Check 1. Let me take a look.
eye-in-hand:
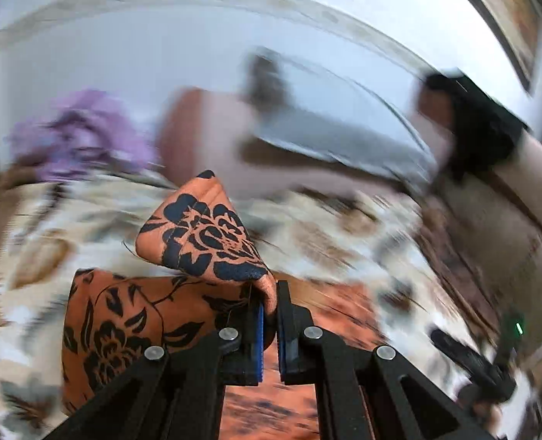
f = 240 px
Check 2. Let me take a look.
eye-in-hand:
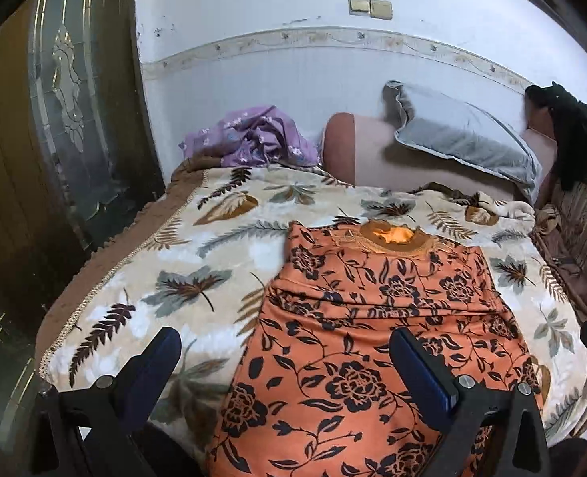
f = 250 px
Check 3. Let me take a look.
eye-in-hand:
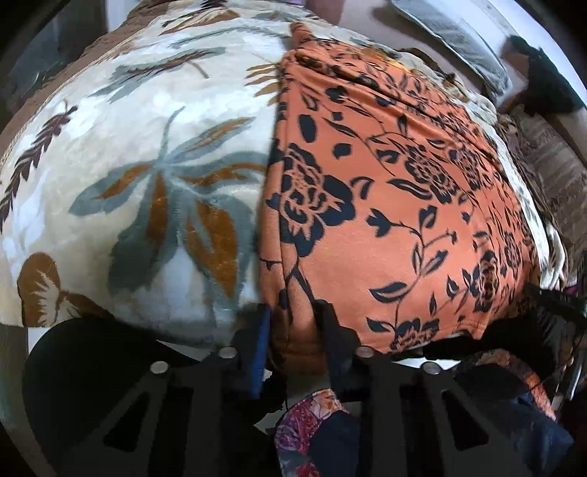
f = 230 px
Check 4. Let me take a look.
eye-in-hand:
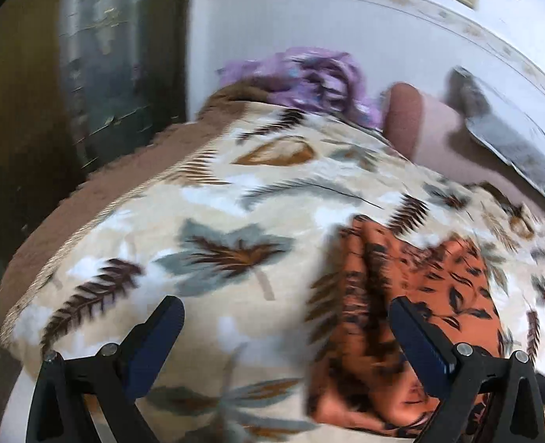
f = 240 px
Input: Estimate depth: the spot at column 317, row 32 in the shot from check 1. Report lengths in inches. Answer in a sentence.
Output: The estimated depth of the spot at column 317, row 32 in the shot from check 1 from the camera is 23.7 in.
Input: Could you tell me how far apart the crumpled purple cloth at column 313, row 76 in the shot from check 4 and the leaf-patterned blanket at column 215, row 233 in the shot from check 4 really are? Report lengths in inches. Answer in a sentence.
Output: distance from the crumpled purple cloth at column 313, row 76 in the shot from check 4 to the leaf-patterned blanket at column 215, row 233 in the shot from check 4 is roughly 20.3 in
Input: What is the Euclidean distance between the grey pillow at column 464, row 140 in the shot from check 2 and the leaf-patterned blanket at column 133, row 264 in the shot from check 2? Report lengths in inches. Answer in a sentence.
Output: Going straight from the grey pillow at column 464, row 140 in the shot from check 2 to the leaf-patterned blanket at column 133, row 264 in the shot from check 2 covers 37.6 in.
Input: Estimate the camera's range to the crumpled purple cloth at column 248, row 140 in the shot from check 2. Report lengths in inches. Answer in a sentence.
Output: The distance from the camera to the crumpled purple cloth at column 248, row 140 in the shot from check 2 is 29.6 in.
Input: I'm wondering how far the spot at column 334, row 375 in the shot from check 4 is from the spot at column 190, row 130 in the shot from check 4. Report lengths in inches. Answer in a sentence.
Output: Measured in 3D, the distance from the spot at column 190, row 130 in the shot from check 4 to the spot at column 334, row 375 in the shot from check 4 is 22.1 in.
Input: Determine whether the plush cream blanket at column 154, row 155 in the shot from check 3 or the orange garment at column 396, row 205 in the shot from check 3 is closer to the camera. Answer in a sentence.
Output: Between the plush cream blanket at column 154, row 155 in the shot from check 3 and the orange garment at column 396, row 205 in the shot from check 3, the one closer to the camera is the plush cream blanket.
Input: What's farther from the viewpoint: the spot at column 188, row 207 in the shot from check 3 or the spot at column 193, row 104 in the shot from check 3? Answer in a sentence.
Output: Of the spot at column 188, row 207 in the shot from check 3 and the spot at column 193, row 104 in the shot from check 3, the one farther from the camera is the spot at column 193, row 104 in the shot from check 3.
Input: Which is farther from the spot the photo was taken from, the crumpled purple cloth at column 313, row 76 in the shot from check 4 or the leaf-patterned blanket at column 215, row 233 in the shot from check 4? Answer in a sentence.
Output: Between the crumpled purple cloth at column 313, row 76 in the shot from check 4 and the leaf-patterned blanket at column 215, row 233 in the shot from check 4, the greater distance from the camera belongs to the crumpled purple cloth.
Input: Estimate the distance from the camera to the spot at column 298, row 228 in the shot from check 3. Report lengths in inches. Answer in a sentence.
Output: The spot at column 298, row 228 in the shot from check 3 lies at roughly 5.0 in from the camera.
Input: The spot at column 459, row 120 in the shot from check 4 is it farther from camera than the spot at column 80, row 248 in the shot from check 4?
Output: yes
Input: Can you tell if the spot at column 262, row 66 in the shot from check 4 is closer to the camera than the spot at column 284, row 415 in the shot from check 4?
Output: no
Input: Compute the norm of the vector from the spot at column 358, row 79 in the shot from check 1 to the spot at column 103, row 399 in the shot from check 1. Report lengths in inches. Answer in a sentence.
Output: As the crow flies, the spot at column 358, row 79 in the shot from check 1 to the spot at column 103, row 399 in the shot from check 1 is 39.2 in.
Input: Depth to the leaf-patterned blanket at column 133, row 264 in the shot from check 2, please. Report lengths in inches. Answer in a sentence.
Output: The distance from the camera to the leaf-patterned blanket at column 133, row 264 in the shot from check 2 is 18.1 in.
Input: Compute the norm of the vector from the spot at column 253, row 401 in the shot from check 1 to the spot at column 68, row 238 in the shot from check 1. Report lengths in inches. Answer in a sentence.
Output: Measured point to point, the spot at column 253, row 401 in the shot from check 1 and the spot at column 68, row 238 in the shot from check 1 are 16.7 in apart.
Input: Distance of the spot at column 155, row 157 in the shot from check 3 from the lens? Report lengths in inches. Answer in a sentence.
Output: Looking through the camera, the spot at column 155, row 157 in the shot from check 3 is about 4.8 in away.
